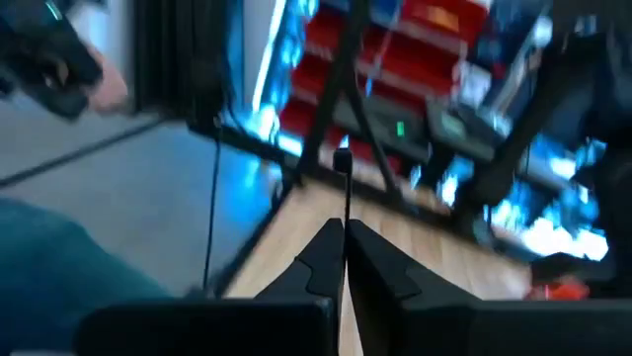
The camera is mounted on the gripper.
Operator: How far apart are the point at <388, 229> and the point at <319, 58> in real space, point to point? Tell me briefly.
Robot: approx 1791 mm
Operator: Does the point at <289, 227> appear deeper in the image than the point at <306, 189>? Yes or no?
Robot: No.
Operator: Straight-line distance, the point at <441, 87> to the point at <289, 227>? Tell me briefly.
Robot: Around 1814 mm.
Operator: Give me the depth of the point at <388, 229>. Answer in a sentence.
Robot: The point at <388, 229> sits about 640 mm away.
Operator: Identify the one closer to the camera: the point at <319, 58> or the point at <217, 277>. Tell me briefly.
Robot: The point at <217, 277>, I think.
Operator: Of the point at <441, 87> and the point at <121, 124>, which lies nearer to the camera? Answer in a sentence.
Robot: The point at <441, 87> is closest.
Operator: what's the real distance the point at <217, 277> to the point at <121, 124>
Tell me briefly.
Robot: Roughly 2424 mm.
